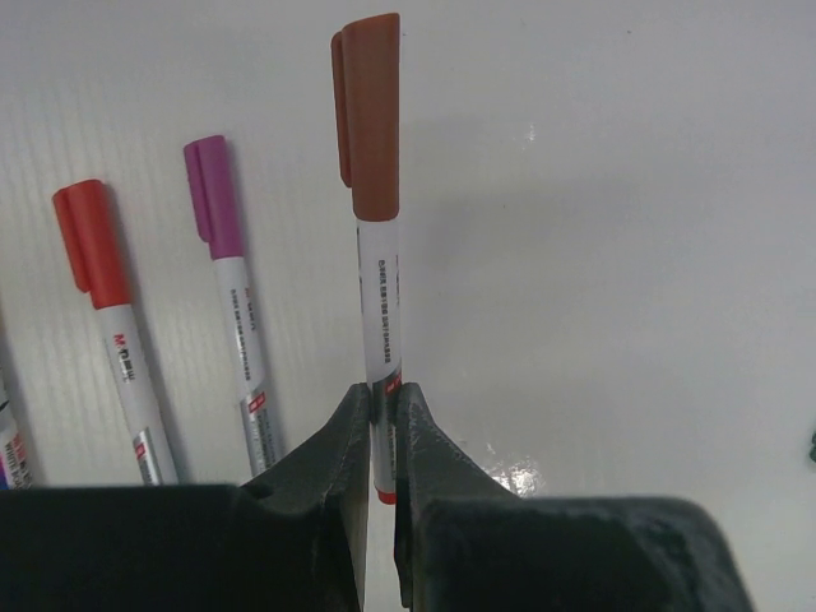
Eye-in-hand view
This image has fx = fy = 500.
From the camera's view, can you rule out the purple-capped pen at (208, 172) being to the left of the red cap at (80, 204)?
Answer:
yes
If I want a cropped picture showing the red cap at (80, 204) without the purple-capped pen at (208, 172), should I cut from the left or right side?
Answer:
right
